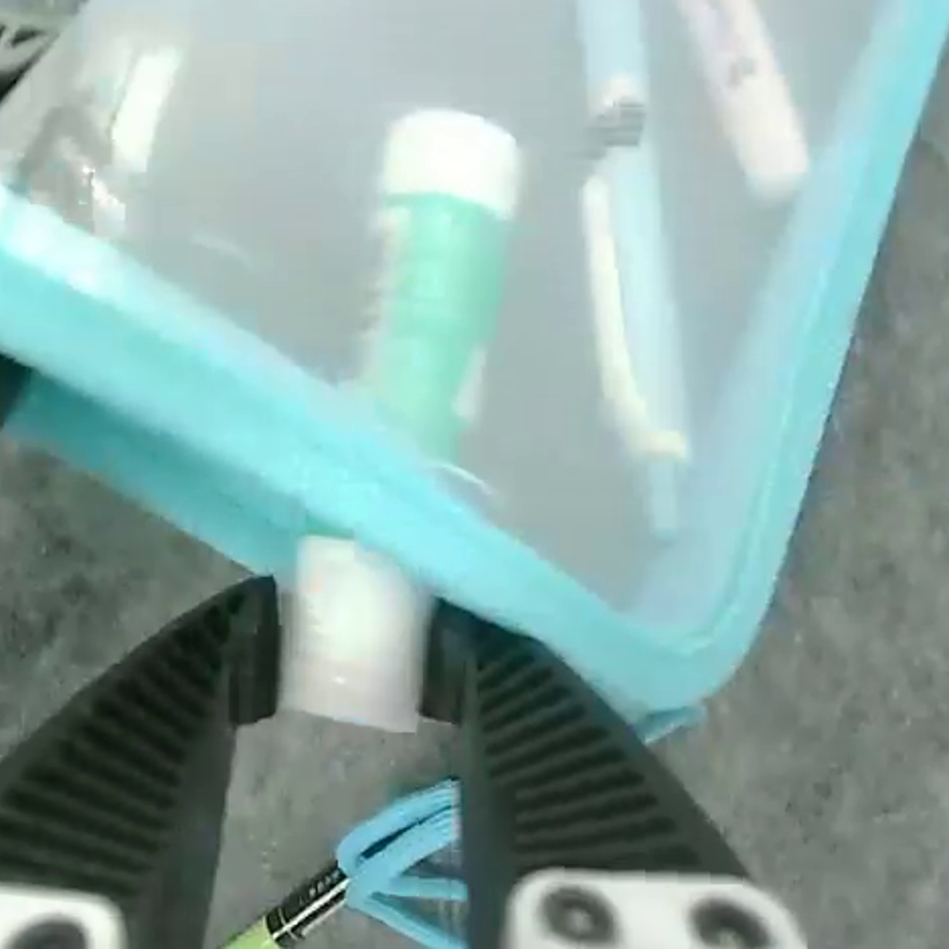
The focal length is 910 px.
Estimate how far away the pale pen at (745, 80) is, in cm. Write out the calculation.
Physical size ≈ 1.8 cm
Edge pixels: (709, 94), (779, 69)
Size in the image = √((779 - 709)² + (94 - 69)²) = 74 px
Distance = focal length × physical size / size in the image = 910 × 1.8 / 74 = 22.1 cm
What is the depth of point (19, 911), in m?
0.073
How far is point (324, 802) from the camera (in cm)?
23.8
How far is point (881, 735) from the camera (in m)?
0.244
